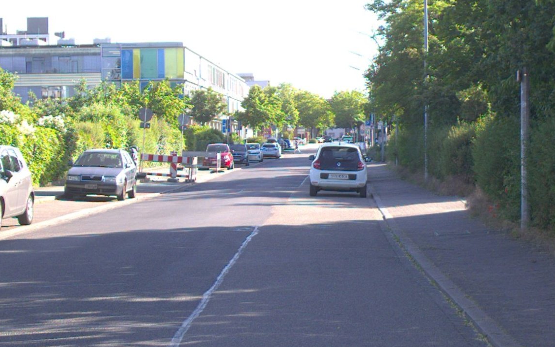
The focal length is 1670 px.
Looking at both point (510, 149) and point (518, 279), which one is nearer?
point (518, 279)

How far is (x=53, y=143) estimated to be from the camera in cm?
5334

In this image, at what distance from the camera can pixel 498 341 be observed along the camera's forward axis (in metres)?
12.6

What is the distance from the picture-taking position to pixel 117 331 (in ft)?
42.9

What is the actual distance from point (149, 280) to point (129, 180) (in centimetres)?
3022

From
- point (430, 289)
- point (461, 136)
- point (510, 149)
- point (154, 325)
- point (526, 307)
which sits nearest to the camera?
point (154, 325)

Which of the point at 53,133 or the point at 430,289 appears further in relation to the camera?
the point at 53,133

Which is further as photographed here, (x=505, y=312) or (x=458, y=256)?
(x=458, y=256)

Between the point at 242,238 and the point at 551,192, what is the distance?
179 inches

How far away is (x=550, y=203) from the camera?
79.4 ft

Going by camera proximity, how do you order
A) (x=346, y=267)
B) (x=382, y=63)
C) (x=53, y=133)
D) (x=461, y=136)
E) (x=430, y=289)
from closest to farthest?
(x=430, y=289)
(x=346, y=267)
(x=461, y=136)
(x=53, y=133)
(x=382, y=63)

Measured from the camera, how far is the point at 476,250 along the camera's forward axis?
2088 cm

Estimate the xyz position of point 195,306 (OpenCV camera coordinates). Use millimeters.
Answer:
(-733, 1185, 14916)

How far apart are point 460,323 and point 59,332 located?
3227 millimetres

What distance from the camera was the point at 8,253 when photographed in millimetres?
22174

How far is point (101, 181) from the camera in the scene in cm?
4753

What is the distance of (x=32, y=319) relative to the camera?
13824mm

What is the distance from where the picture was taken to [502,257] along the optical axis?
65.5ft

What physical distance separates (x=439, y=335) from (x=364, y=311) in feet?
5.52

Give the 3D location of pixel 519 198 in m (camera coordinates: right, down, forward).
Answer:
(4.12, 0.43, 28.43)

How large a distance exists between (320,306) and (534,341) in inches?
122

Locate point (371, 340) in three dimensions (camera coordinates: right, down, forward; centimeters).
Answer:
(70, 124, 1242)

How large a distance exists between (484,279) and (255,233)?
8.92 meters
